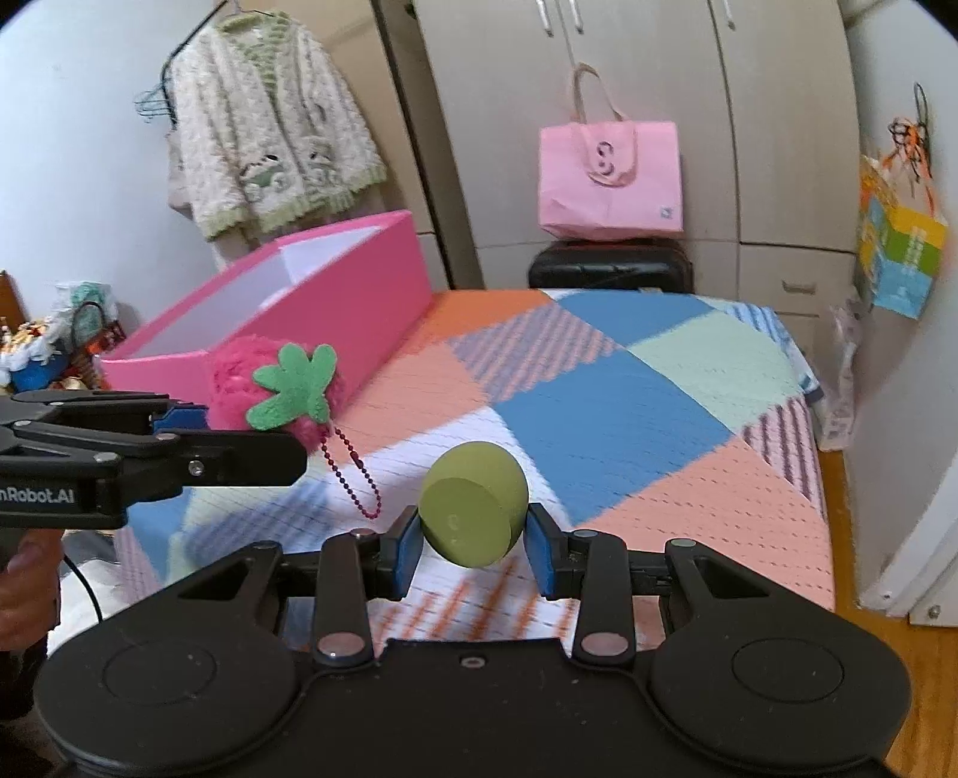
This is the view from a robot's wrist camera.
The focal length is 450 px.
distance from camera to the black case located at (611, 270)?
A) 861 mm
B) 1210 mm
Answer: A) 861 mm
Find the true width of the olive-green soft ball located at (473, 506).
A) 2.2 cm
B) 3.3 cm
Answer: B) 3.3 cm
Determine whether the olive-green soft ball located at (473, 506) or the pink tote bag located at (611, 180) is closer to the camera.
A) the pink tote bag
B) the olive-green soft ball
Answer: B) the olive-green soft ball
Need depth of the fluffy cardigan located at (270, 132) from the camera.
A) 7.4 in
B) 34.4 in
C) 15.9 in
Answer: B) 34.4 in
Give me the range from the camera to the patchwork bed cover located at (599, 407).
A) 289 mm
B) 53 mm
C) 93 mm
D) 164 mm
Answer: A) 289 mm
